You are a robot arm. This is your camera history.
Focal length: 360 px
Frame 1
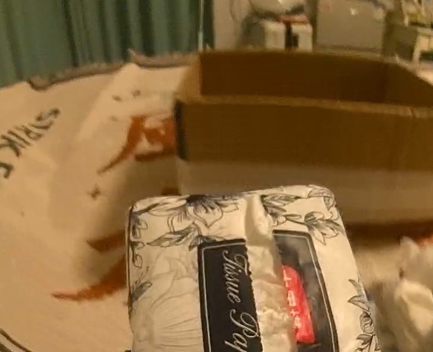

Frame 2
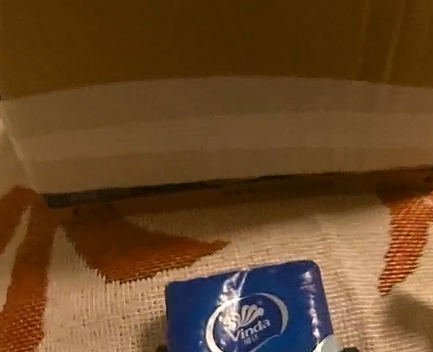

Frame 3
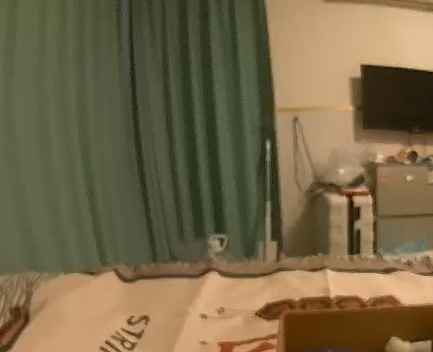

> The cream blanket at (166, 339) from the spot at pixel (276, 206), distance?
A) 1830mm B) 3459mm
A
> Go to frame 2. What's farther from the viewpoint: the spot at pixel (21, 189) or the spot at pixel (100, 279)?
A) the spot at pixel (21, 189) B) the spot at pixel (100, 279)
A
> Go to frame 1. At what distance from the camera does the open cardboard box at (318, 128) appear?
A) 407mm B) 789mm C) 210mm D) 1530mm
C
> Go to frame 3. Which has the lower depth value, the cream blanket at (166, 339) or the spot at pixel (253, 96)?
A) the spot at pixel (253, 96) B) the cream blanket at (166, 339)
B
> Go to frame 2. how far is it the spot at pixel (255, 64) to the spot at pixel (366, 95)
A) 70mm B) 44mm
B
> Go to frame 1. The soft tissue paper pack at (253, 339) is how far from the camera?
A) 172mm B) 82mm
B
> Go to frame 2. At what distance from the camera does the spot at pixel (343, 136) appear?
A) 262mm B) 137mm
B
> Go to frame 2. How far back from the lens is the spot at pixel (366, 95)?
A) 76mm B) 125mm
B
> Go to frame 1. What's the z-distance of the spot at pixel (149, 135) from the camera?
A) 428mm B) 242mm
A
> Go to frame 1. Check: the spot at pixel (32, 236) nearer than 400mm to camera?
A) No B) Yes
B
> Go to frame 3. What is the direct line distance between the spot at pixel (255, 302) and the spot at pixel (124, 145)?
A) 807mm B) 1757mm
B
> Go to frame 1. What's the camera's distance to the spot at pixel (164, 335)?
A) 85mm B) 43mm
A
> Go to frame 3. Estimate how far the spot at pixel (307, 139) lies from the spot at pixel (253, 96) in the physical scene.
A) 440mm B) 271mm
A
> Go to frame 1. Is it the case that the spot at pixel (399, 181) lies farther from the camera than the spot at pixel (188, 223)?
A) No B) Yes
B
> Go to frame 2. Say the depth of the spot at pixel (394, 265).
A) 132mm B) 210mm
A
